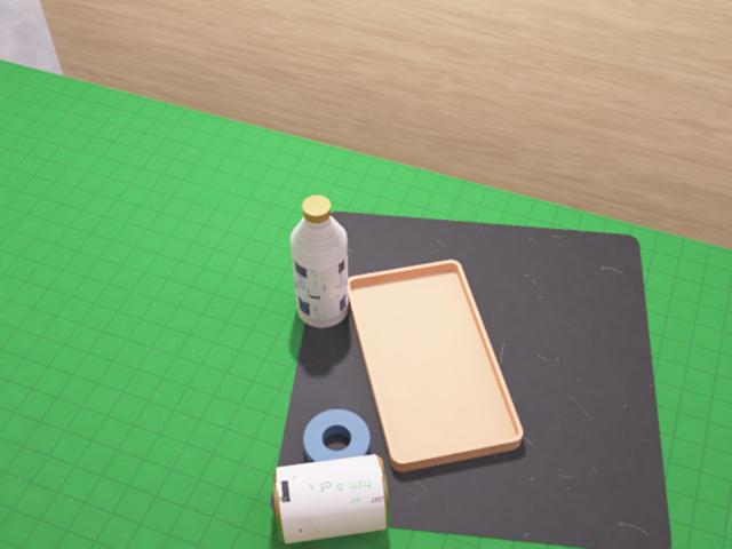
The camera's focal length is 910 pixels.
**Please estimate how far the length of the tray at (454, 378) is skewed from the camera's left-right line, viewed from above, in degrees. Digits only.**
78

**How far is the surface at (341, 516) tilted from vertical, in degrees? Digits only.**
35

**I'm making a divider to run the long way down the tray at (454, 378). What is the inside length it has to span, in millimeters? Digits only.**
253

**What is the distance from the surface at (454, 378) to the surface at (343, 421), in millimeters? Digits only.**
143

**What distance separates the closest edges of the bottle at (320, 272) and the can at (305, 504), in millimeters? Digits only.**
203

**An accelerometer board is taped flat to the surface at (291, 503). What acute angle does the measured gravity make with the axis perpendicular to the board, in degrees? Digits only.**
26

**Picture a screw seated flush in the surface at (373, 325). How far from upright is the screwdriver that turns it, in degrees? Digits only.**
0

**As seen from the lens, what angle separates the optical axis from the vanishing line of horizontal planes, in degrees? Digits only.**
50

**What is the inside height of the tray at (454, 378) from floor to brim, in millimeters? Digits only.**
15

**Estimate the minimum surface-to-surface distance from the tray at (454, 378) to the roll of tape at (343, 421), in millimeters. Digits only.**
17

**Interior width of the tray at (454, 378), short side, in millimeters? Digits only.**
138

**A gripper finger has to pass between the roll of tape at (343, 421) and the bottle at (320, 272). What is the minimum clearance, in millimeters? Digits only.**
127

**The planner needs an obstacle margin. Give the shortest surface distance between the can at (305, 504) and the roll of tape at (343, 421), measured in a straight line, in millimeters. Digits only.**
9

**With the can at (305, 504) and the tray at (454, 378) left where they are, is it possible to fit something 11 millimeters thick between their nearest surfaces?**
yes

